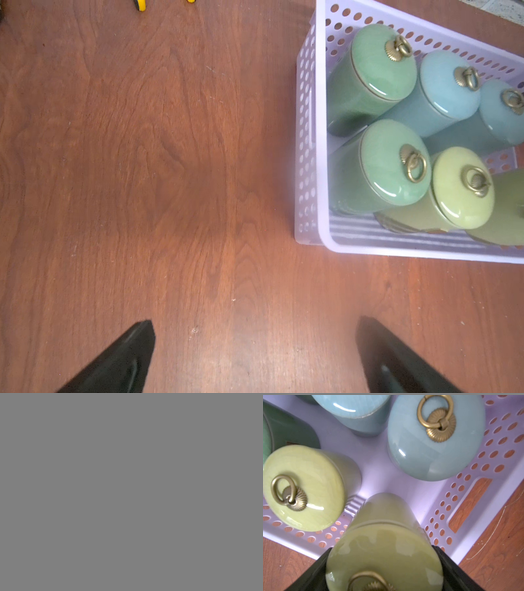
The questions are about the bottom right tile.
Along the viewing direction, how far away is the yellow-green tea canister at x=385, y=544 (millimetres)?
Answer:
I'd estimate 67 mm.
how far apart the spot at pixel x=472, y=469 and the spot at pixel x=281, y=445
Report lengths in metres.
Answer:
Roughly 0.220 m.
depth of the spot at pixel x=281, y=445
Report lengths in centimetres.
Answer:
9.5 cm or so.
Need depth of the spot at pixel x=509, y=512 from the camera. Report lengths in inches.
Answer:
The depth is 8.3 in.
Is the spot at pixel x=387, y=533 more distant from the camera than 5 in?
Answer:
No.
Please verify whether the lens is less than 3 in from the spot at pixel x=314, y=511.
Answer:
No.
